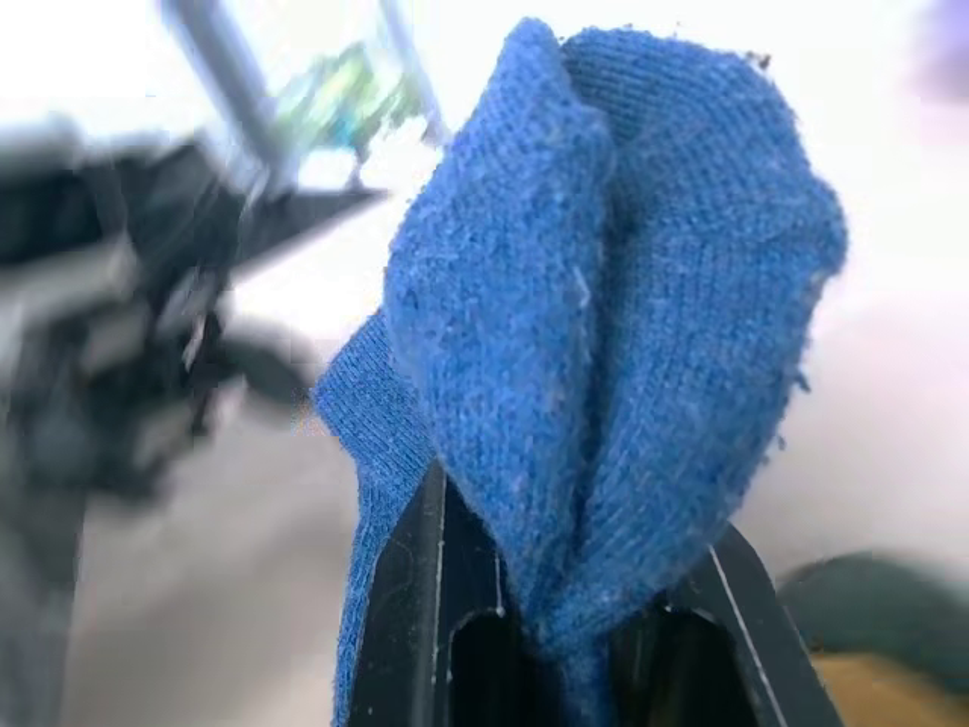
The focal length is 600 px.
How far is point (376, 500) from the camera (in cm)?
11.0
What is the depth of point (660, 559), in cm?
5.7
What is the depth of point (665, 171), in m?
0.064
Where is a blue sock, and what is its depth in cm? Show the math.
Location: (616, 250)
Edges: (383, 310), (741, 494)
Size in pixels = sqrt((741 - 383)^2 + (494 - 310)^2) = 403 px
Actual size ≈ 4.4 cm
Depth = focal length * actual size / size in pixels = 600 * 4.4 / 403 = 6.6 cm
